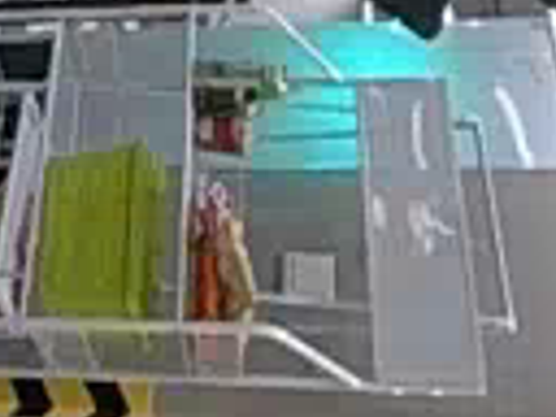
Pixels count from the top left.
Tell me the distance from the viewpoint to the spot at pixel (210, 249). (in metres) Leave out the unit.
=> 1.68
Identify the one closer to the camera: the spot at pixel (358, 223) or the spot at pixel (62, 58).
=> spot at pixel (62, 58)
Roughly how far is the spot at pixel (358, 223) from the spot at pixel (28, 115) in the actual scene (metres)? Leave out the unit.
=> 0.88
Guess how far the spot at pixel (297, 258) is from the lens. (in metres) Leave out the unit.
=> 2.42
